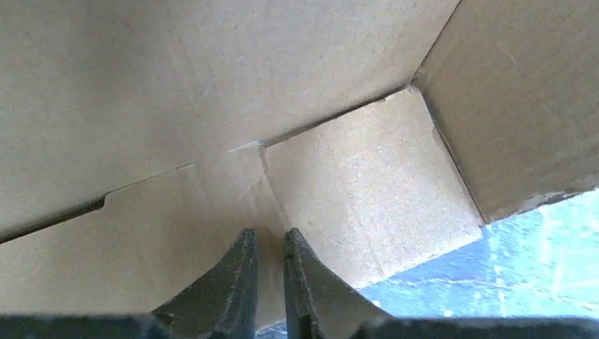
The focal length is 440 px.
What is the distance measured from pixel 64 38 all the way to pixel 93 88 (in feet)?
0.053

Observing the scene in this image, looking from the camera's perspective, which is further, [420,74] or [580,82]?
[420,74]

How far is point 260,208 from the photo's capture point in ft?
0.488

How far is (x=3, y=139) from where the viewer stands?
92 millimetres

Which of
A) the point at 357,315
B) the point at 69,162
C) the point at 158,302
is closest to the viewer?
the point at 357,315

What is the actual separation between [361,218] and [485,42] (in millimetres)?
65

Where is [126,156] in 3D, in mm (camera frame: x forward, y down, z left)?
(122, -4, 49)

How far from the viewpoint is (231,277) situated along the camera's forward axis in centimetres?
9.8

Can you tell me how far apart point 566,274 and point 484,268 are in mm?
31

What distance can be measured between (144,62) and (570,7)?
86 millimetres

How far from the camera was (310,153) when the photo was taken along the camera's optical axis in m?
0.151

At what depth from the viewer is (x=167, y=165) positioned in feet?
0.459

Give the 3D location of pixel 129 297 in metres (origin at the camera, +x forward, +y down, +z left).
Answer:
(0.142, 0.043, 0.057)

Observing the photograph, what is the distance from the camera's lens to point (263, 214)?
0.488ft

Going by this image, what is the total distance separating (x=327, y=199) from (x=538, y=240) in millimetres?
81

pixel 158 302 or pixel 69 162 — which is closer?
pixel 69 162

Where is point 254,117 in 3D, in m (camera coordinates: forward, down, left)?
(0.131, -0.015, 0.013)

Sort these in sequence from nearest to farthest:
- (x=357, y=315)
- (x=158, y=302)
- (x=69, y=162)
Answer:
(x=357, y=315) → (x=69, y=162) → (x=158, y=302)

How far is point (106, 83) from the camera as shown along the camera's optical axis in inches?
3.51

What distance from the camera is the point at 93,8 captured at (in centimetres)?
7.1

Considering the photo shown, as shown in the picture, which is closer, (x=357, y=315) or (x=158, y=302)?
(x=357, y=315)

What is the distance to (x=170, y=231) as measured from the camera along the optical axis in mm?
145

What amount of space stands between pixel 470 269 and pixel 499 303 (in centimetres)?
1.6
